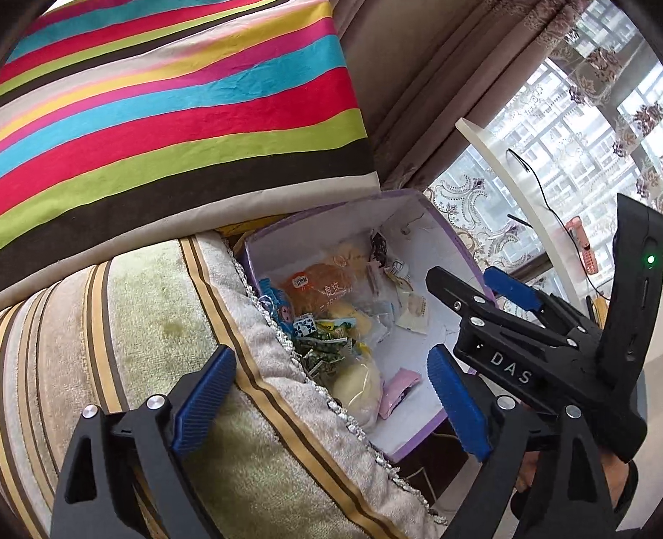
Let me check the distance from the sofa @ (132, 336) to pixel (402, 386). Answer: Looks like 12.4 in.
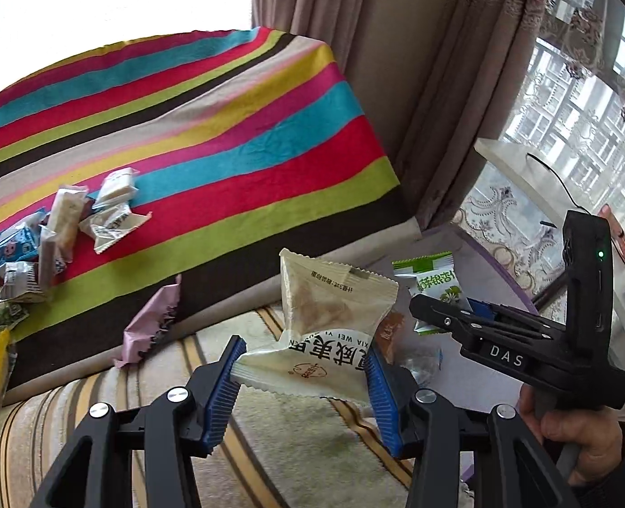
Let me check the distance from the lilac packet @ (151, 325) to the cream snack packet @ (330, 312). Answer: Looks like 5.3 in.
